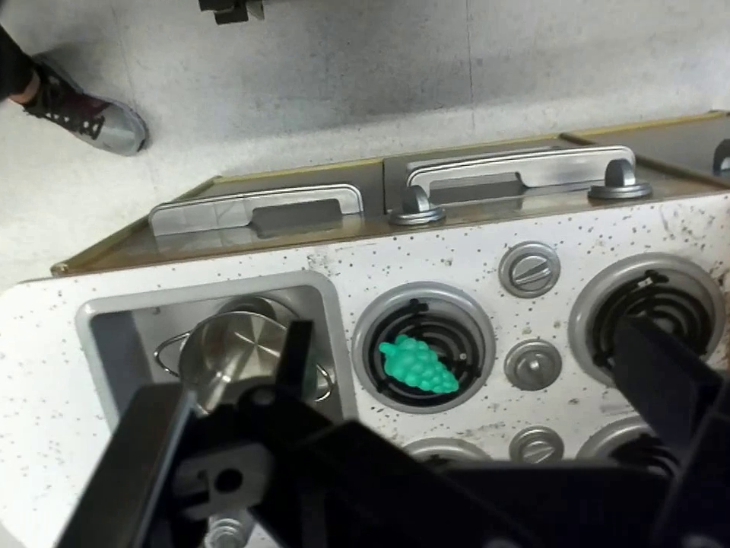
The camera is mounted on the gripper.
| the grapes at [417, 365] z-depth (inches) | 18.6 |
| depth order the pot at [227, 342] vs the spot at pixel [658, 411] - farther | pot at [227, 342] |
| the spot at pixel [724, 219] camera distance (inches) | 18.4 |
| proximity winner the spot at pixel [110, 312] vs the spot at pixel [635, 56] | spot at pixel [110, 312] |
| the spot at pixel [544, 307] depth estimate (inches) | 19.8 |
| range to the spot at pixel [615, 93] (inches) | 38.4 |
